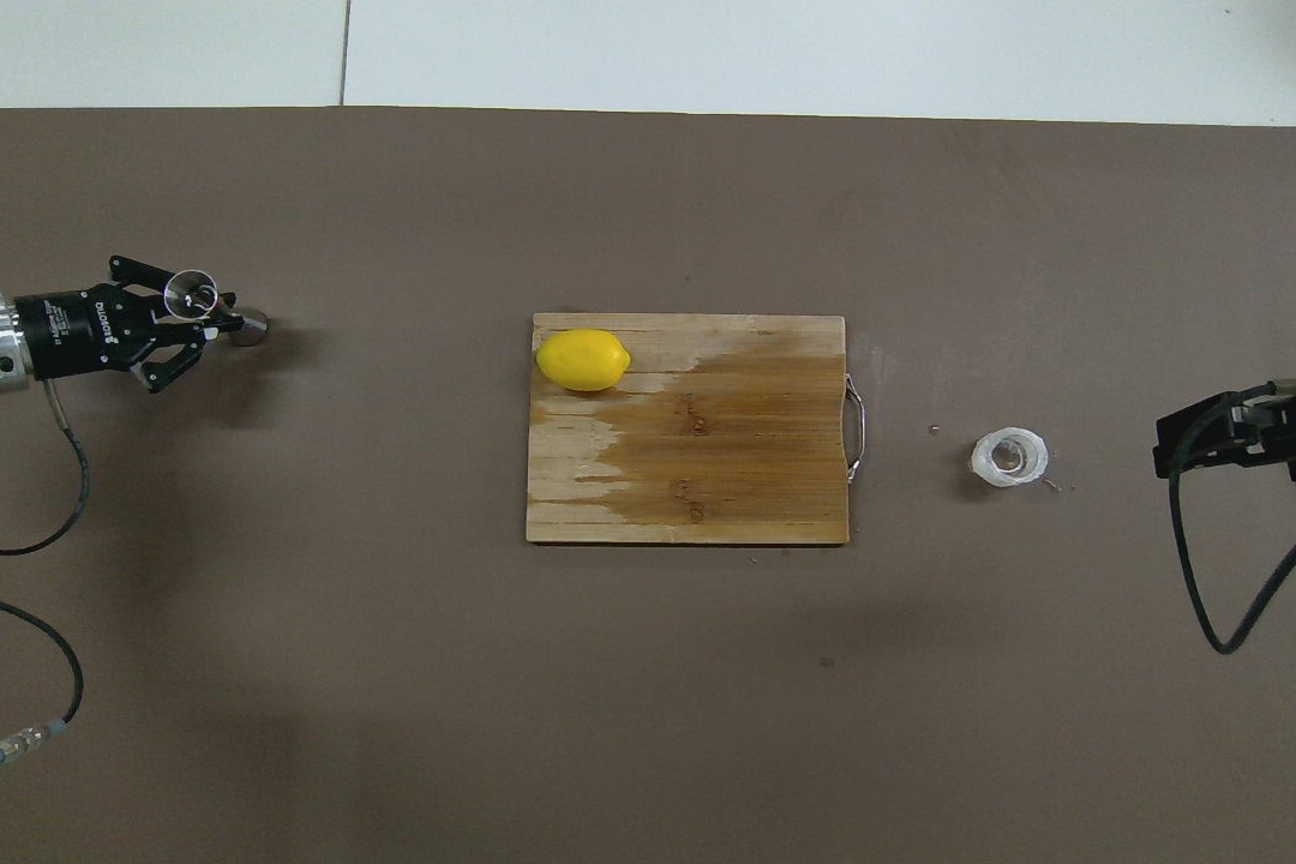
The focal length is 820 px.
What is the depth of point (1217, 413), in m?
0.460
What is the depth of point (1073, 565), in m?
0.861
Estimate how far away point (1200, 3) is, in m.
0.968
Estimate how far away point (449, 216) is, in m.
0.909
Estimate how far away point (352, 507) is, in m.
0.859
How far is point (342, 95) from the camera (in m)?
0.931
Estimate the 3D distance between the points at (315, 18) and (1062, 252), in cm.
88.8
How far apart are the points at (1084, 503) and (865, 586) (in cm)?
25.3
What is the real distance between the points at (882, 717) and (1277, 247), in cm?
67.9
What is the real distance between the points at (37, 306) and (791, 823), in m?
0.847
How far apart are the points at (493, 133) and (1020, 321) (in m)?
0.621
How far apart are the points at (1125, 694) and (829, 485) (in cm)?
37.4
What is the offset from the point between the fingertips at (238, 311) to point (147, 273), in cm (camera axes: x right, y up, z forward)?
-6.1, 3.0, -5.0
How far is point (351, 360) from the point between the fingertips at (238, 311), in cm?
11.7
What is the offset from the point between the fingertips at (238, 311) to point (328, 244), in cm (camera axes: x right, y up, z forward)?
6.9, 8.1, 5.3
